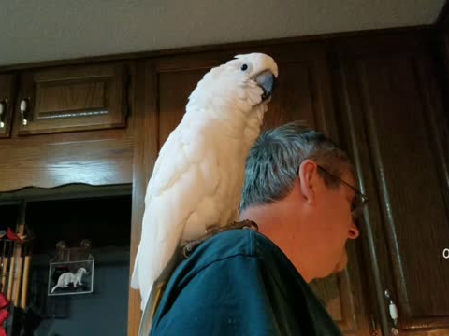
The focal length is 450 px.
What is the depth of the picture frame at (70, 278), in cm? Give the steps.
Edge pixels: (48, 277), (94, 277)
Actual size: about 17.0 cm
Size in pixels = 94 - 48 = 46 px
Distance from the camera = focal length * actual size / size in pixels = 450 * 17.0 / 46 = 166.3 cm
